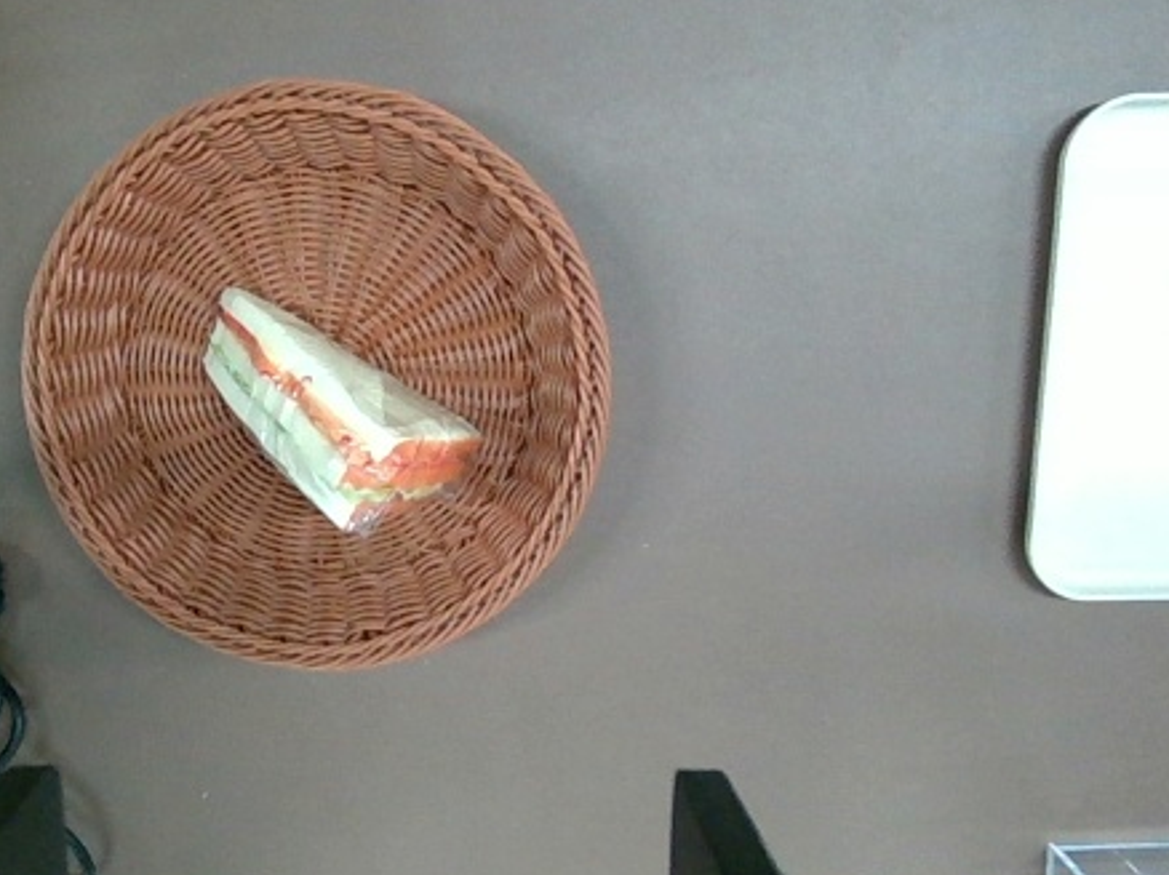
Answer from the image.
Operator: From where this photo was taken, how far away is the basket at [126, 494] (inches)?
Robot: 21.7 inches.
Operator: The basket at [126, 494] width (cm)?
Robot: 29.1 centimetres.
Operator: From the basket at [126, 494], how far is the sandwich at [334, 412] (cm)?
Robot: 15.7 centimetres.
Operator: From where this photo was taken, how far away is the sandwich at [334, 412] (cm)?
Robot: 46.0 centimetres.
